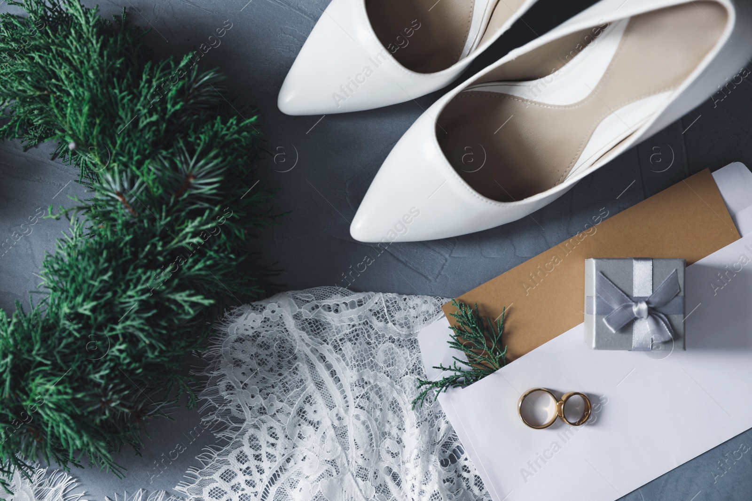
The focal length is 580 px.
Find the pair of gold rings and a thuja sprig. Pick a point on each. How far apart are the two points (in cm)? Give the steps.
Pair of gold rings: pixel (559, 408), depth ~ 30.0 cm
Thuja sprig: pixel (473, 349), depth ~ 30.4 cm
Gap in the image plane ~ 5.3 cm
Depth gap = 30.4 - 30.0 = 0.4 cm
Straight-line distance = sqrt(gap in the image plane**2 + depth gap**2) = sqrt(5.3**2 + 0.4**2) = 5.3 cm
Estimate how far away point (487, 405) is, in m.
0.30
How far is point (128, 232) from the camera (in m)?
0.25
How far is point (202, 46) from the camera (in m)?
0.30
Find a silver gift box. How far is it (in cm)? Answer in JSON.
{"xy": [635, 304], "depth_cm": 28.8}
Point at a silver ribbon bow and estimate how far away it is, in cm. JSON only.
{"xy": [641, 310], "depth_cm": 28.6}
